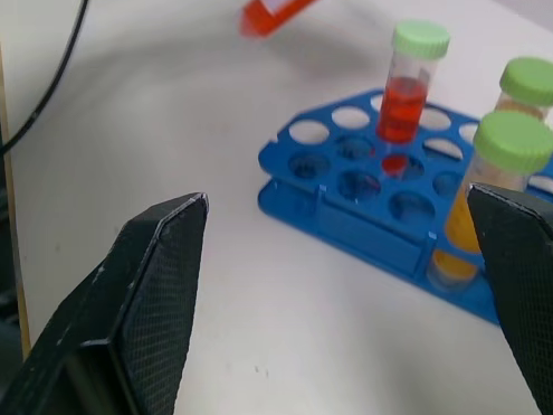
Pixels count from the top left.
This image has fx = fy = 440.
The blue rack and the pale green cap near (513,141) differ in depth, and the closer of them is the pale green cap.
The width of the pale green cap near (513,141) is 3 cm.
